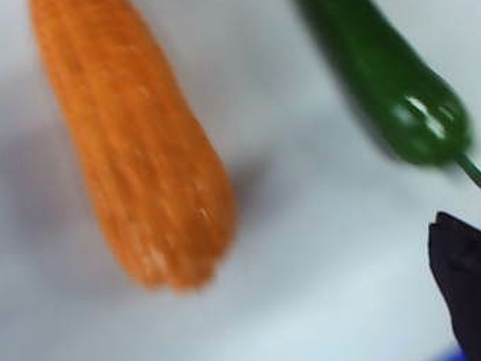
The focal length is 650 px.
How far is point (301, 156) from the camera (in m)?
0.266
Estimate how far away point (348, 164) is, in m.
0.266
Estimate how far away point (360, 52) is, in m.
0.234
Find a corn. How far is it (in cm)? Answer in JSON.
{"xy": [133, 134], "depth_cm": 20.7}
